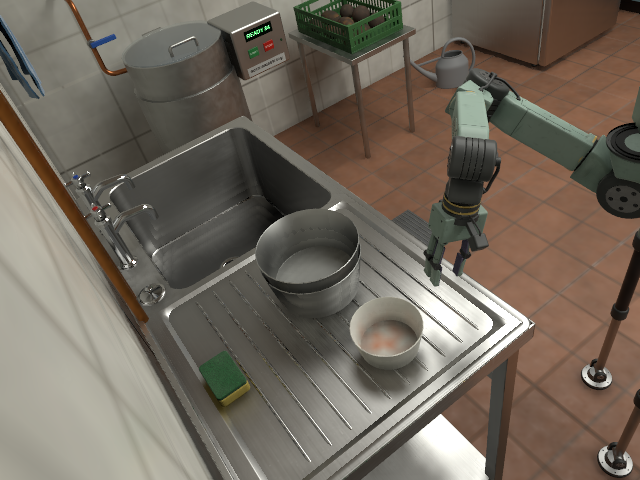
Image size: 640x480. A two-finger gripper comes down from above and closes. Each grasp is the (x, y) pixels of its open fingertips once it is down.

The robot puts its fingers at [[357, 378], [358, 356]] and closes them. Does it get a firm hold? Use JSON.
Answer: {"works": false, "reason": "off_balance"}

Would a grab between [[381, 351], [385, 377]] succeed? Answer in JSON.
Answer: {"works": true}

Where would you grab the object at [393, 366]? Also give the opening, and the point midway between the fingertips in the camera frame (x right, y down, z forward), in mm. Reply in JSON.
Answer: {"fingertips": [[391, 376], [392, 351]], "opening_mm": 53, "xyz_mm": [132, 228, 964]}

